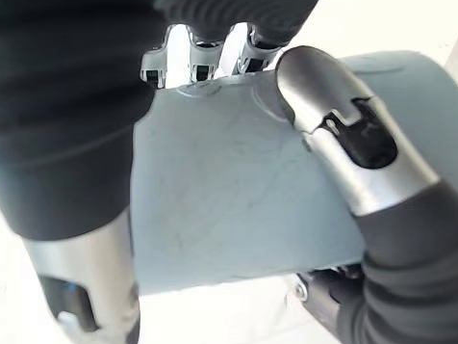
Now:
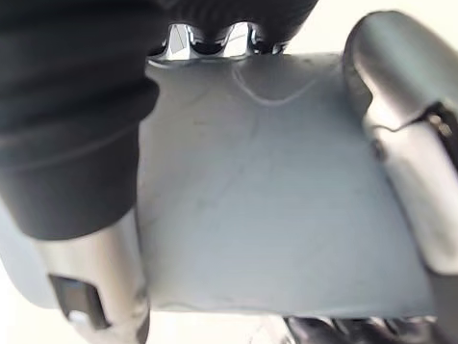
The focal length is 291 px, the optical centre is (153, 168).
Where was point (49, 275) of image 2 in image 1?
on the gripper
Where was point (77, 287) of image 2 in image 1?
moved
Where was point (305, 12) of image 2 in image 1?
on the gripper
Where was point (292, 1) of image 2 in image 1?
on the gripper
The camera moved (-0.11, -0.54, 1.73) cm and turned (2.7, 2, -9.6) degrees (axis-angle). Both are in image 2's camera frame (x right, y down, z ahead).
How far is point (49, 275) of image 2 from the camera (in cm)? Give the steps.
Match in image 1: it moves with the camera, so can't triangulate
Depth: about 7.3 cm
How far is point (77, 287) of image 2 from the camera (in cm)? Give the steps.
Match in image 1: it moved, so can't triangulate
Depth: about 7.3 cm
